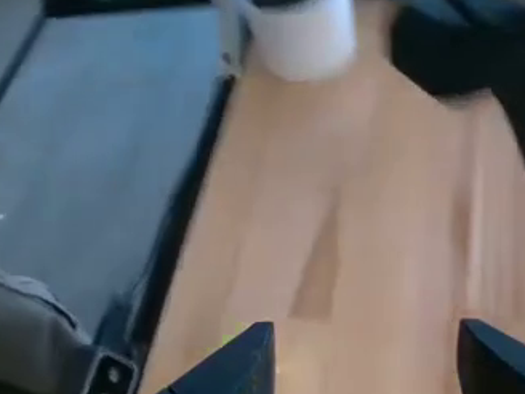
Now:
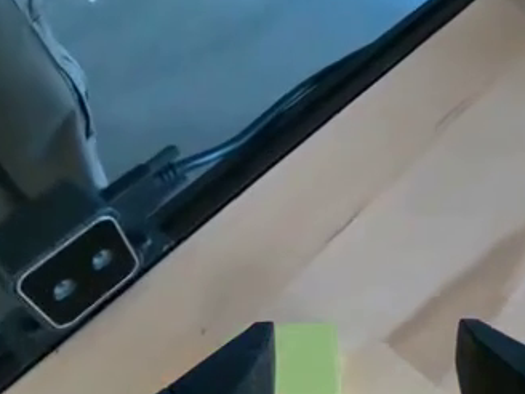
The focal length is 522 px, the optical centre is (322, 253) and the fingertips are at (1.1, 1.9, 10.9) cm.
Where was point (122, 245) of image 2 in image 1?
[120, 364]
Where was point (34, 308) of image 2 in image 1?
out of view
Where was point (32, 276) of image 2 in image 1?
out of view
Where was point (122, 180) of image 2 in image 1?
[99, 331]
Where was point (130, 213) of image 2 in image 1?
[115, 343]
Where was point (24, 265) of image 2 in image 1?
out of view
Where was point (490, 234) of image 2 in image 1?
[312, 226]
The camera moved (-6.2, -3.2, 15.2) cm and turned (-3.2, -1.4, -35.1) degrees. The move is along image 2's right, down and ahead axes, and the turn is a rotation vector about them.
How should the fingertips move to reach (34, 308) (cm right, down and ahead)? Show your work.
Match in image 1: out of view, so can't triangulate
Depth ≈ 19.0 cm
Right of the camera = (x - centre x) * depth / focal length = (34 - 322) * 19.0 / 522 = -10.5 cm
Down from the camera = (y - centre y) * depth / focal length = (308 - 253) * 19.0 / 522 = 2.0 cm
Offset = (right, down, depth) - fingertips = (-10.5, 2.0, 19.0) - (1.1, 1.9, 10.9) = (-11.6, 0.1, 8.1) cm
Would the fingertips close on that exact spot? no
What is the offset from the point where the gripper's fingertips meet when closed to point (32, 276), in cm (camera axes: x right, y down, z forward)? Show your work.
Match in image 1: out of view, so can't triangulate
Depth ≈ 18.1 cm
Right of the camera = (x - centre x) * depth / focal length = (32 - 322) * 18.1 / 522 = -10.1 cm
Down from the camera = (y - centre y) * depth / focal length = (276 - 253) * 18.1 / 522 = 0.8 cm
Offset = (right, down, depth) - fingertips = (-10.1, 0.8, 18.1) - (1.1, 1.9, 10.9) = (-11.2, -1.1, 7.2) cm
Would the fingertips close on that exact spot? no
